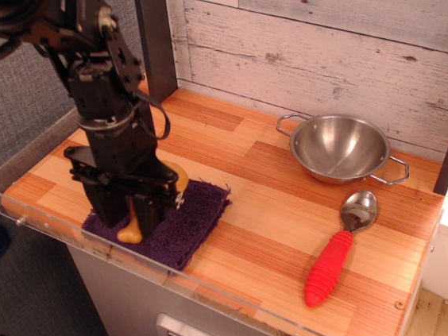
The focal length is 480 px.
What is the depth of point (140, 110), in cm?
36.0
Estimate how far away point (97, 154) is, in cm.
36.0
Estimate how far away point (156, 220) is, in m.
0.40
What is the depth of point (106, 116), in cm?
33.4
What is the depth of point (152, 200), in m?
0.37
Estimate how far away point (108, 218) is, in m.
0.41
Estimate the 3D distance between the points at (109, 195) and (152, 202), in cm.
5.3
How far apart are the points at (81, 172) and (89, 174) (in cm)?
1.3
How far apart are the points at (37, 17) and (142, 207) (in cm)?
17.4
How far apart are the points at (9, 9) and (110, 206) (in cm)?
21.0
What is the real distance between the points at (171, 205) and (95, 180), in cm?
6.8
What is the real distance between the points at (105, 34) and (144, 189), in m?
0.12
